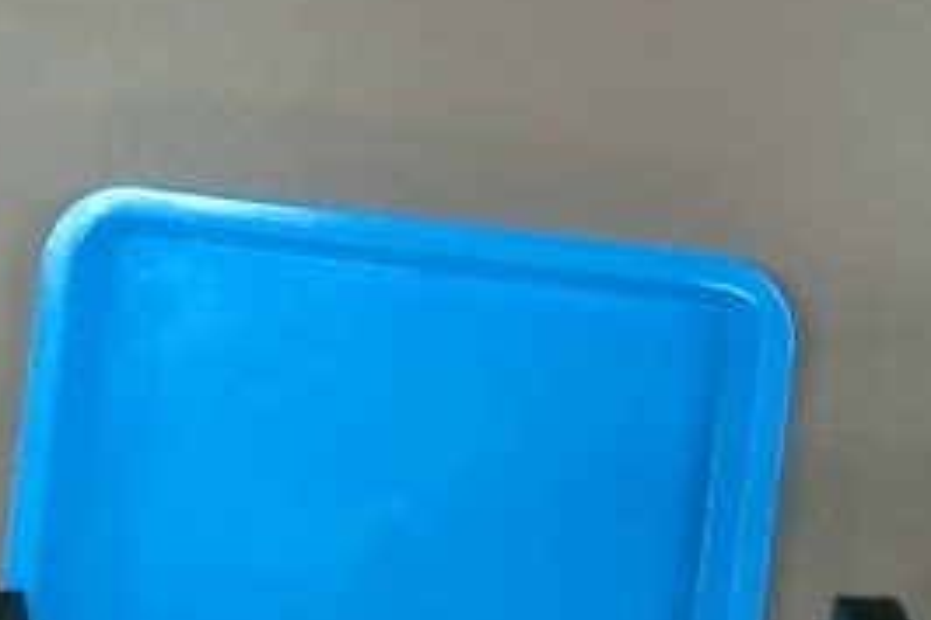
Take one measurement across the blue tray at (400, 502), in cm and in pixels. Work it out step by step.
Real span: about 33.0 cm
Edge pixels: (19, 475), (763, 563)
Apparent span = sqrt((763 - 19)^2 + (563 - 475)^2) = 749 px
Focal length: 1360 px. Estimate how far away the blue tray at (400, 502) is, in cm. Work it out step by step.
Depth = focal length * real span / apparent span = 1360 * 33.0 / 749 = 59.9 cm
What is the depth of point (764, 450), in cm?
59.9
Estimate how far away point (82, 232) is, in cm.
59.7
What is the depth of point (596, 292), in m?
0.626
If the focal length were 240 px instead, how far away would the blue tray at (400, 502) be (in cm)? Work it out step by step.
Depth = focal length * real span / apparent span = 240 * 33.0 / 749 = 10.6 cm
